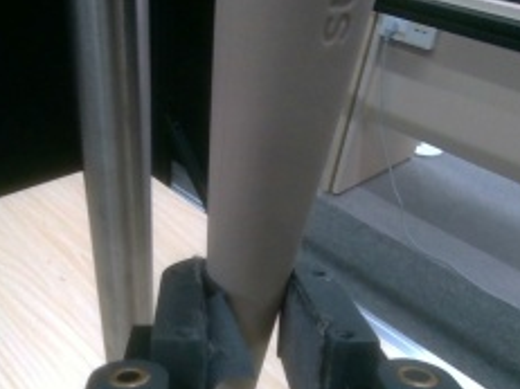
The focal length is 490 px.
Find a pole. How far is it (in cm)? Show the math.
Position in the image: (115, 165)
Edge pixels: (84, 179), (149, 176)
Apparent size = √((149 − 84)² + (179 − 176)²) = 65 px
Real size ≈ 1.8 cm
Depth = focal length × real size / apparent size = 490 × 1.8 / 65 = 13.6 cm
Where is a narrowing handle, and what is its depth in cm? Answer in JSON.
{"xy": [273, 165], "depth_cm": 7.5}
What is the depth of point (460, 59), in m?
1.449
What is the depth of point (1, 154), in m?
0.941
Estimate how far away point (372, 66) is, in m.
1.665
